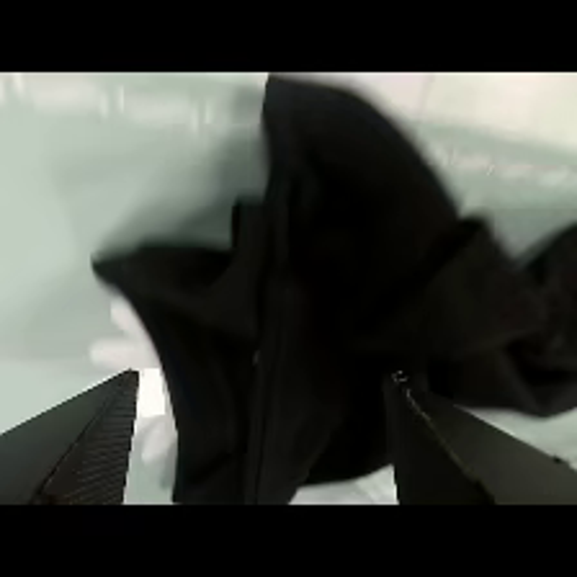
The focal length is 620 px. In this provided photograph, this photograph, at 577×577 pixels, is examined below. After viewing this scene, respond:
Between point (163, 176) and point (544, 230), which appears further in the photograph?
point (544, 230)

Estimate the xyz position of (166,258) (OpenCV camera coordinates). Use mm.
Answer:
(-43, -17, 261)

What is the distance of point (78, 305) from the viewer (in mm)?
251

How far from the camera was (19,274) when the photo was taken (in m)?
0.23

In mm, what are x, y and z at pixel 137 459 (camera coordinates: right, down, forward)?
(-62, 76, 291)

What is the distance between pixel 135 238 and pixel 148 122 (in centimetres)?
4.6

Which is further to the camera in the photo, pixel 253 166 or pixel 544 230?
pixel 544 230

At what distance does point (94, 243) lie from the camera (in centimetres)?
24.5

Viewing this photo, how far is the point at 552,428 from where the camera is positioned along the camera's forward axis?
47.4cm

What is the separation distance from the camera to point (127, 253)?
0.25m

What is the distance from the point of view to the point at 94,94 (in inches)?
8.98

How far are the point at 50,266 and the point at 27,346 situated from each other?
0.111ft

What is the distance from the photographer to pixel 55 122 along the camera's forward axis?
225 millimetres

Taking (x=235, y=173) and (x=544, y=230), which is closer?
(x=235, y=173)

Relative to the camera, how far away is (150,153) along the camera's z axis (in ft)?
0.80

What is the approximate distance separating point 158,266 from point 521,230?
0.23m

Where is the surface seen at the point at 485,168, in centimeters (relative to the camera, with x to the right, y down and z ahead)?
(11.7, -7.0, 33.4)

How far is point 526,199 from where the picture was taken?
0.36 metres

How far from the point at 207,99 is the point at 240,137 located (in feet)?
0.07

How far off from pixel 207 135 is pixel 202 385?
0.368 feet
